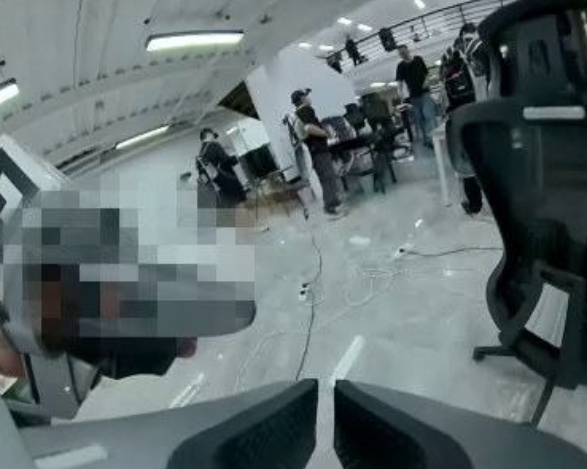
Question: Please tell me the depth of the surface at [264, 148] as seen from the camera.
a: 2.16 metres
b: 1.11 metres
c: 0.57 metres
d: 4.20 metres
Answer: d

Question: Please tell me the depth of the surface at [393, 347] as seen from the camera.
a: 0.48 metres
b: 1.64 metres
c: 0.72 metres
d: 1.09 metres
Answer: d

Question: Please tell me the depth of the surface at [385, 329] as seen from the camera.
a: 1.22 metres
b: 2.36 metres
c: 4.58 metres
Answer: a

